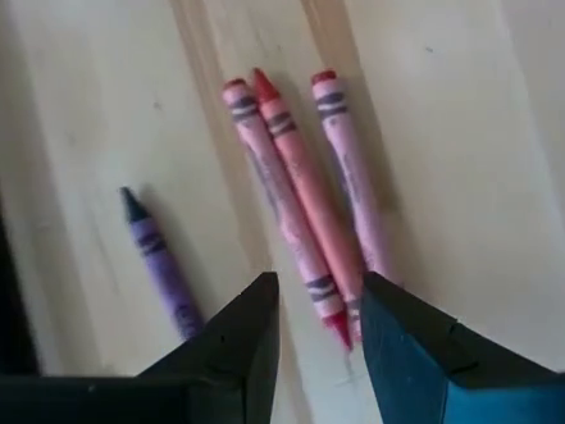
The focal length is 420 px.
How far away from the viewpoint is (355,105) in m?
0.128

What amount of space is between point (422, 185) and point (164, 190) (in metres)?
0.083

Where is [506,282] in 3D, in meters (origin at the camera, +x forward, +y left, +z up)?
(0.120, -0.066, -0.021)

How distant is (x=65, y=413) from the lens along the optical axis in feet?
0.115

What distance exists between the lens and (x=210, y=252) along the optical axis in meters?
0.137

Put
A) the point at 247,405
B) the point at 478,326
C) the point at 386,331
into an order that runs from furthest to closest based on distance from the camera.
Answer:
the point at 478,326, the point at 386,331, the point at 247,405

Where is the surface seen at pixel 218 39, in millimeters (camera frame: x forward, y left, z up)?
(135, 21, 56)

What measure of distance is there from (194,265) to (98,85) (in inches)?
2.79

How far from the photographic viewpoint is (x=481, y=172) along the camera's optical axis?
4.77 inches

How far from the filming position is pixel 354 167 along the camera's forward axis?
124mm

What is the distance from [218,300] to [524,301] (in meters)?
0.094

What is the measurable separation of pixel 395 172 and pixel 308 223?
31 millimetres

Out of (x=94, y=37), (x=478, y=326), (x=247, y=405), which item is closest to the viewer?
(x=247, y=405)

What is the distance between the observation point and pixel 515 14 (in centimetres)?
11.9

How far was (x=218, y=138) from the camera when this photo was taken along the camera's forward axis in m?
0.136

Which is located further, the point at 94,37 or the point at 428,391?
the point at 94,37

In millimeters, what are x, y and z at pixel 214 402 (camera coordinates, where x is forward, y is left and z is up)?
(42, 7, -20)

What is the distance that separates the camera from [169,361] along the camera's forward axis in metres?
0.062

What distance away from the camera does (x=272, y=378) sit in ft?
0.282

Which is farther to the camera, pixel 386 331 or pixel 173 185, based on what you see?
pixel 173 185

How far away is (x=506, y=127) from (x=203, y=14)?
0.330 ft

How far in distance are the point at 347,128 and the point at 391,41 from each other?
2.9 centimetres

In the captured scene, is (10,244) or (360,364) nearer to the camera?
(360,364)
